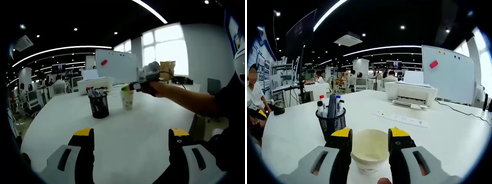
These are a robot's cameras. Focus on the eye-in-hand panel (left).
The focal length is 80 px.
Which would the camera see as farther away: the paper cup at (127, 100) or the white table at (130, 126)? Between the paper cup at (127, 100) and the white table at (130, 126), the one lying at greater depth is the paper cup.
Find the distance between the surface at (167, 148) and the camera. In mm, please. From the viewpoint of this photo, the surface at (167, 148) is 154mm away.
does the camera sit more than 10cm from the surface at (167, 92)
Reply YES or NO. YES
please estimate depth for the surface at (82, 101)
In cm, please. The camera sees the surface at (82, 101) at a depth of 57.4cm.
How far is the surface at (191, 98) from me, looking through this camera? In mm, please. The depth of the surface at (191, 98) is 243mm.
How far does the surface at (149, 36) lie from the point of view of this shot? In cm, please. The distance from the camera to the surface at (149, 36) is 248.0cm.
